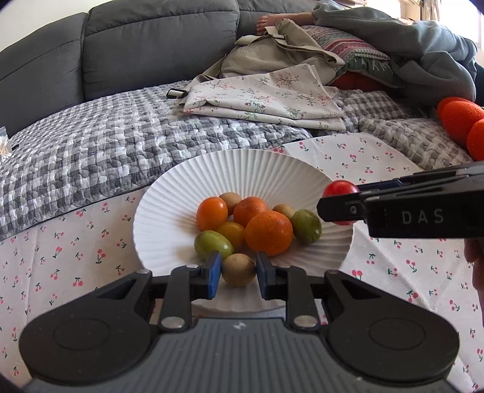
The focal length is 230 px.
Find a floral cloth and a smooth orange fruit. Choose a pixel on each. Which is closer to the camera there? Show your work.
Floral cloth: pixel (291, 96), depth ≈ 44.1 cm
Smooth orange fruit: pixel (269, 231), depth ≈ 18.4 cm
Compare the depths: 18.4 < 44.1
Closer: smooth orange fruit
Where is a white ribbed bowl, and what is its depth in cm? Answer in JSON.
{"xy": [165, 231], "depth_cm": 21.0}
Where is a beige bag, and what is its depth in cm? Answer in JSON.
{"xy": [286, 45], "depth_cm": 51.0}
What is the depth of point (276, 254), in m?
0.195
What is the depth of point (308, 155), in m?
0.330
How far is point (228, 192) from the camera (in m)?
0.250
